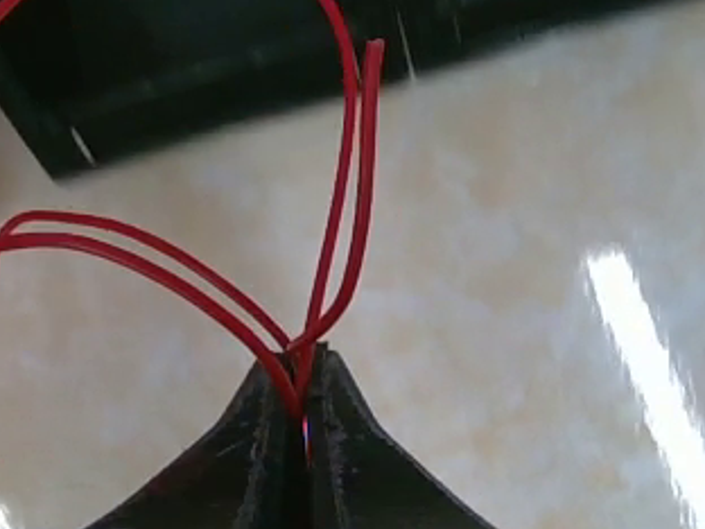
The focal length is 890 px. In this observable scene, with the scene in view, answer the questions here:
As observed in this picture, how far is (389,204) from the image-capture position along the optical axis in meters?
0.304

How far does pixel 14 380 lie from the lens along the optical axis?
1.035 feet

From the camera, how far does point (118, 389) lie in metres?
0.312

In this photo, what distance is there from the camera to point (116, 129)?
276 mm

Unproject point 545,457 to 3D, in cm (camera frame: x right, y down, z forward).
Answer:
(6.5, 6.5, 30.0)

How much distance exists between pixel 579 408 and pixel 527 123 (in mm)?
97

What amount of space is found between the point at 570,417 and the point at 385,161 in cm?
10.6

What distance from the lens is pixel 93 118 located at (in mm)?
269

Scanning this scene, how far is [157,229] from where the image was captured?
1.021 feet

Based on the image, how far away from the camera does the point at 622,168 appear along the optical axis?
298 millimetres

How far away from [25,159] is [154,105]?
2.90 inches

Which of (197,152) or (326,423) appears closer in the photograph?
(326,423)

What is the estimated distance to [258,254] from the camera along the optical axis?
0.308m

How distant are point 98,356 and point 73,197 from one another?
0.057 meters

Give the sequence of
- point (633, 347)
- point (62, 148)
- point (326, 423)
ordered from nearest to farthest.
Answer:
point (326, 423) < point (62, 148) < point (633, 347)

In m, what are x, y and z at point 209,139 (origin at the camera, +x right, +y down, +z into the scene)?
(-0.051, -0.044, 0.310)

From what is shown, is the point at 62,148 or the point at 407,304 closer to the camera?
the point at 62,148

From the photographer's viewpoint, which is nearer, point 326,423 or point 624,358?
point 326,423

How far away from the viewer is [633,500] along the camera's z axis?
29.7cm

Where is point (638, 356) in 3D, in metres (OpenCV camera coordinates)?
(0.095, 0.030, 0.297)

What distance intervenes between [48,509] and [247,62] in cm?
17.5

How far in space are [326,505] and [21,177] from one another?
0.263 meters

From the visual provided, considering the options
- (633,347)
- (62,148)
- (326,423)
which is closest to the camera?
(326,423)
